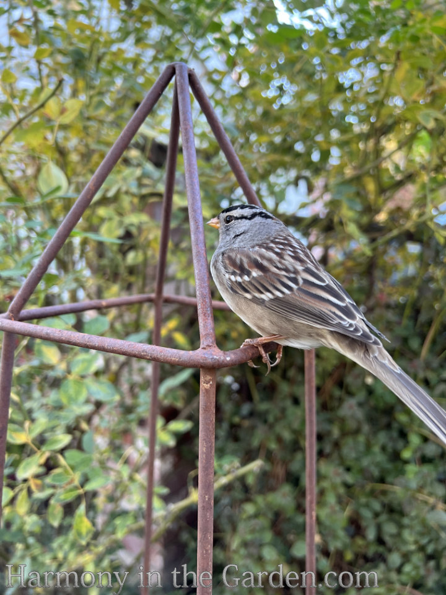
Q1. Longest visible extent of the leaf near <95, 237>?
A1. 33 mm

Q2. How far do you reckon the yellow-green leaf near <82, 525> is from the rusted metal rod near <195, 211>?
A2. 268 mm

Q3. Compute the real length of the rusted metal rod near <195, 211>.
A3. 149 mm

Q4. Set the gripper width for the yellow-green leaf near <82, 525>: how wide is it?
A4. 14 mm

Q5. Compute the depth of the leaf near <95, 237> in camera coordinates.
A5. 440 mm

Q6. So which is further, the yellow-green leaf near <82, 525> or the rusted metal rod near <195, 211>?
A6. The yellow-green leaf

